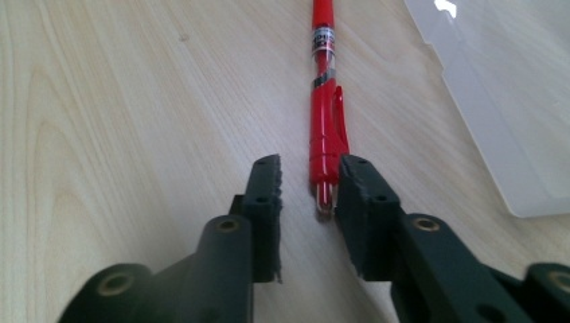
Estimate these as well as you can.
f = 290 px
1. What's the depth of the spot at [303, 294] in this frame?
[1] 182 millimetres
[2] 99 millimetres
2
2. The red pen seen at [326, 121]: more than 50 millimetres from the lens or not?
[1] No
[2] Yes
2
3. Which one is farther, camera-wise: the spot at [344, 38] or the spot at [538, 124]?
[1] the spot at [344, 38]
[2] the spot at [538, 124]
1
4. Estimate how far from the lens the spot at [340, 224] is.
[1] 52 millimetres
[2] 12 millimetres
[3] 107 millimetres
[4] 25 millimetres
3
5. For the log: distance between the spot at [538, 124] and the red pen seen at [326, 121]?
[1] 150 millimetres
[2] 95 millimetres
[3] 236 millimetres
2
